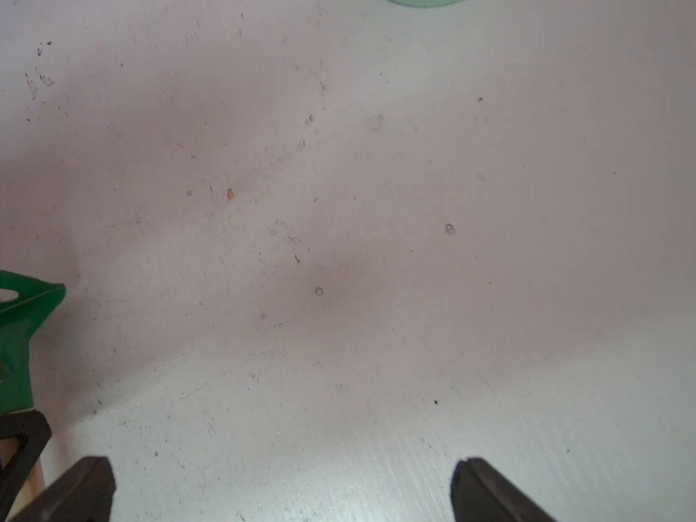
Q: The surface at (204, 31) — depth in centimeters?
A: Roughly 23 cm
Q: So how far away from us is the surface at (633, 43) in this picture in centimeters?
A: Roughly 23 cm
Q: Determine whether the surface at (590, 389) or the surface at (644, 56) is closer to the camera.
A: The surface at (590, 389)
